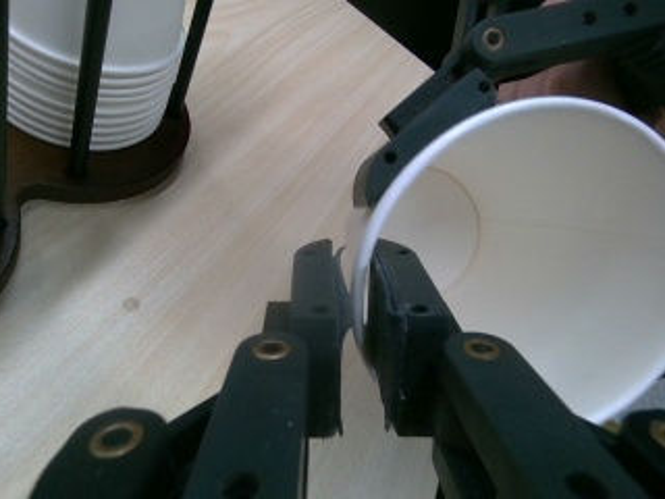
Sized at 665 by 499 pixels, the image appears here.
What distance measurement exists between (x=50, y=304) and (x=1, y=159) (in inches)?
2.20

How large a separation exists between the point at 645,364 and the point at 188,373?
0.468 feet

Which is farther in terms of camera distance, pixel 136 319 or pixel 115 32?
pixel 136 319

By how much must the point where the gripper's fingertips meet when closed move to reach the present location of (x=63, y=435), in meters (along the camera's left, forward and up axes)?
(0.089, 0.024, -0.052)

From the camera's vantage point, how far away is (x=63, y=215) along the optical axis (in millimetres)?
177

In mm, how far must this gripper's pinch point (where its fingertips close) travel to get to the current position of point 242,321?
93

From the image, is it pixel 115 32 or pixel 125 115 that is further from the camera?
pixel 125 115

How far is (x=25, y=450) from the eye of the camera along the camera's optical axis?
5.17 inches

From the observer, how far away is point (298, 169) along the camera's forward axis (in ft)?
0.877

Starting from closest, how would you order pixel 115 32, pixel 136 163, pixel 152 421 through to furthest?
pixel 152 421, pixel 115 32, pixel 136 163

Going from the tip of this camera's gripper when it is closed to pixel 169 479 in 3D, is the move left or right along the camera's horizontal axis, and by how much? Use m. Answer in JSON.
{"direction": "left", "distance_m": 0.024}

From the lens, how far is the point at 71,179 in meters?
0.176

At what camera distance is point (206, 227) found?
211 mm

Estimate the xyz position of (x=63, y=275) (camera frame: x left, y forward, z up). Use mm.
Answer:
(102, 164, -10)

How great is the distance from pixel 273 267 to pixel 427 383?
0.151m

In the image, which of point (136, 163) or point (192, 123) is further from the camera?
point (192, 123)

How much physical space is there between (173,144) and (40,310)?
0.320 feet

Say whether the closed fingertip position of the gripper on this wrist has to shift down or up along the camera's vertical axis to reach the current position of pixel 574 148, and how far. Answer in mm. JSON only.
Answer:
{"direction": "up", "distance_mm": 28}

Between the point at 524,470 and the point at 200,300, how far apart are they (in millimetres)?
160

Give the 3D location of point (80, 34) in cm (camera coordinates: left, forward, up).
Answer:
(8.5, 14.6, 7.2)

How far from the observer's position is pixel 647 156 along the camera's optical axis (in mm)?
87

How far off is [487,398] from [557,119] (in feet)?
0.183

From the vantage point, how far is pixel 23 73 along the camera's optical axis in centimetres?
15.5

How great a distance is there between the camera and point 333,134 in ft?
1.009

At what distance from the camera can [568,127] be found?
8.8 cm

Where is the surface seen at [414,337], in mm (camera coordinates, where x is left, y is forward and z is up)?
(-13, 73, -14)

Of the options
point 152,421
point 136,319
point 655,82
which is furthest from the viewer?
point 136,319
